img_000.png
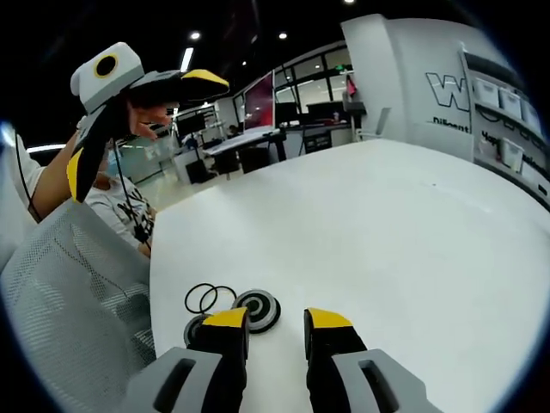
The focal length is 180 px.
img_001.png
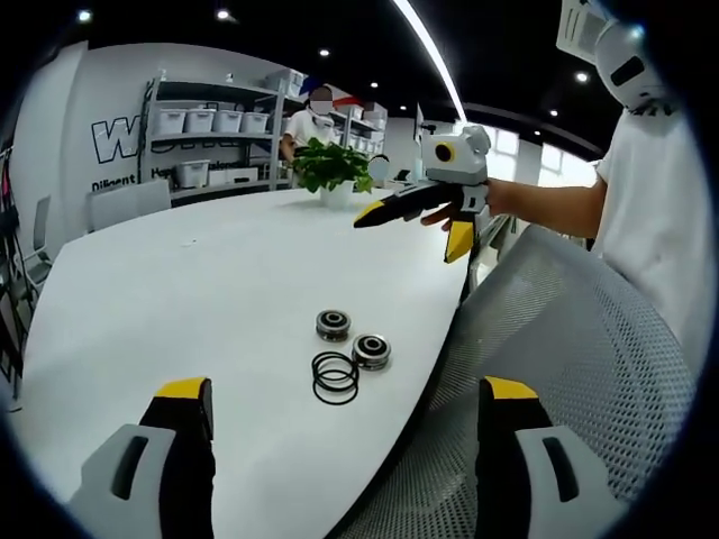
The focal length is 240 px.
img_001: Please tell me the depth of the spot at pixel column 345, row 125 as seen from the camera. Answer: 318.7 centimetres
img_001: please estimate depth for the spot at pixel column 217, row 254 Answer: 46.9 centimetres
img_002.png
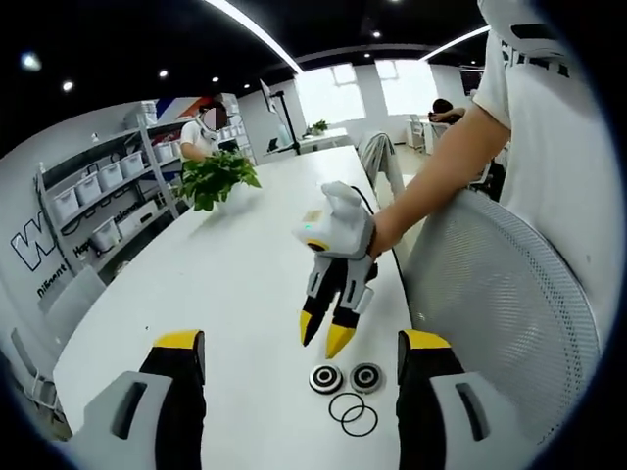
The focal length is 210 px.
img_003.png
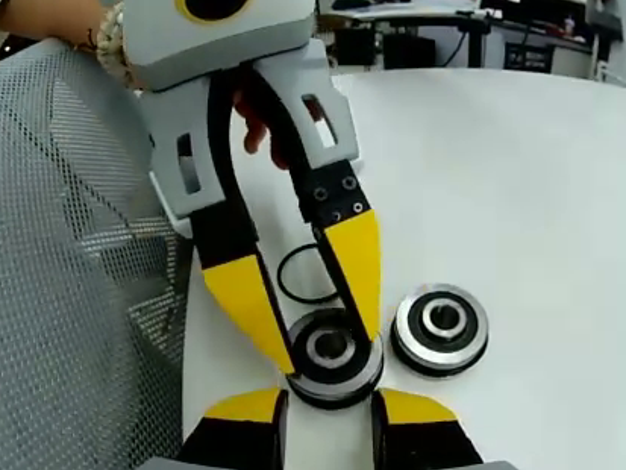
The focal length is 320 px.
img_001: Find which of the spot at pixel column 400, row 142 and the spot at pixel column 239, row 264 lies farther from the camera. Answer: the spot at pixel column 400, row 142
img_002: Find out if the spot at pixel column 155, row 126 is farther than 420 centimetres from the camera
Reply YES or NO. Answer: NO
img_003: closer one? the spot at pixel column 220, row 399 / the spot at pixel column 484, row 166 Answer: the spot at pixel column 220, row 399
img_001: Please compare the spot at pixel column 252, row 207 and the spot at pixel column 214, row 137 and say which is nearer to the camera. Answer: the spot at pixel column 252, row 207
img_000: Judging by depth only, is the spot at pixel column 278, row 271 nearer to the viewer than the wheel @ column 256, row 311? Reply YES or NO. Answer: NO
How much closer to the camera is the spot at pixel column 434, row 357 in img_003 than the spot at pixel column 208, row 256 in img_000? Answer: 13.0 centimetres
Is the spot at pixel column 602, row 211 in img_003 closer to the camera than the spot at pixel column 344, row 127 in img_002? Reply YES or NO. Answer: YES
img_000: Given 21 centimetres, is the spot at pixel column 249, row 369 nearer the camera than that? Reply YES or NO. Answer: YES
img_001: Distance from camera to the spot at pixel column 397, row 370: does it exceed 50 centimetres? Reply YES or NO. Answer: NO
